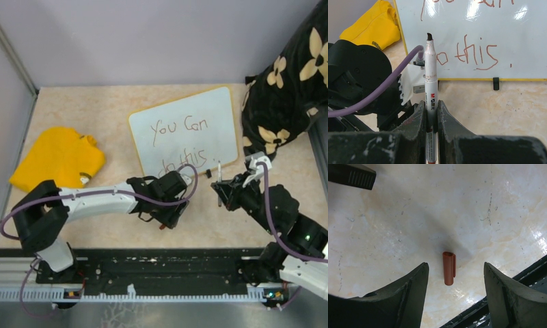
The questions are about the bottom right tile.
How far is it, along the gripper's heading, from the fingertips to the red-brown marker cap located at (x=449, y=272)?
About 0.6 cm, forward only.
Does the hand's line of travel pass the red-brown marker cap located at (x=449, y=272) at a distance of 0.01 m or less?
No.
